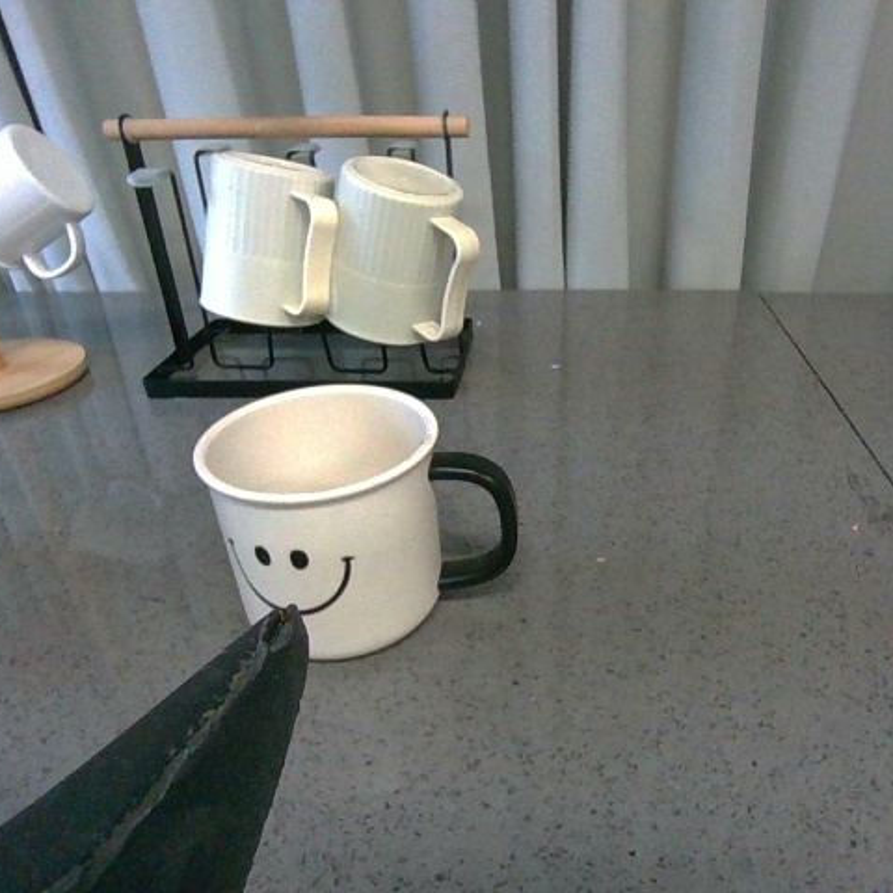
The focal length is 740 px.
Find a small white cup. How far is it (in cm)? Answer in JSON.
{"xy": [272, 213], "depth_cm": 45.5}
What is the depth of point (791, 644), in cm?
31.3
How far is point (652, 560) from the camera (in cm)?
36.4
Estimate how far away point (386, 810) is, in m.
0.249
